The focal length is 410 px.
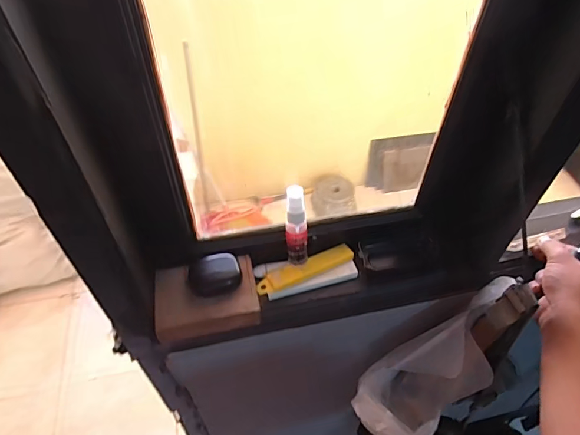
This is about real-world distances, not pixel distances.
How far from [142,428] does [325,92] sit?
5.278 feet

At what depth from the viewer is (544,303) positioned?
45.6 centimetres

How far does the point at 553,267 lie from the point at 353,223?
24.2 centimetres

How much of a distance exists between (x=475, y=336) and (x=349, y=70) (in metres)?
1.70

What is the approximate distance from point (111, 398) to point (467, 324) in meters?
1.47

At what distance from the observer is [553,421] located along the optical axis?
390 millimetres

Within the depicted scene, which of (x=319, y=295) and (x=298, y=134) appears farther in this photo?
(x=298, y=134)

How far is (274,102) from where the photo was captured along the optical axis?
2057 mm

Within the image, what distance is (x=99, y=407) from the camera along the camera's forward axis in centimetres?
154.4

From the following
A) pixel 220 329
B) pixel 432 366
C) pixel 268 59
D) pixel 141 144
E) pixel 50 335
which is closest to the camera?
pixel 141 144

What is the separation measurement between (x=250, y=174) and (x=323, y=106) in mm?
507

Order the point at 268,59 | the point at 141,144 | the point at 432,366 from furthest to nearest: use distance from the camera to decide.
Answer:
the point at 268,59, the point at 432,366, the point at 141,144

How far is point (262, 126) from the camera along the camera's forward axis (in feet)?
6.90

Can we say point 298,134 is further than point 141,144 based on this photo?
Yes

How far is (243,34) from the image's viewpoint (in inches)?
73.70

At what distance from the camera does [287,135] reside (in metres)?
2.14

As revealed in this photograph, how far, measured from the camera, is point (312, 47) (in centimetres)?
193.8

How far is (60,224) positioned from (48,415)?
157.4 cm

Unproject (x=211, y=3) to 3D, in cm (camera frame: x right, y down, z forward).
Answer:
(-32.3, -89.6, 176.8)

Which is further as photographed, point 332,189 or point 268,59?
point 332,189

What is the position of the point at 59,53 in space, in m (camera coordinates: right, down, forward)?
(-0.154, -0.110, 0.292)

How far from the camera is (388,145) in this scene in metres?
2.10

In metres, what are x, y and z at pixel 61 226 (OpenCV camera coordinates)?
(-0.169, 0.007, 0.324)
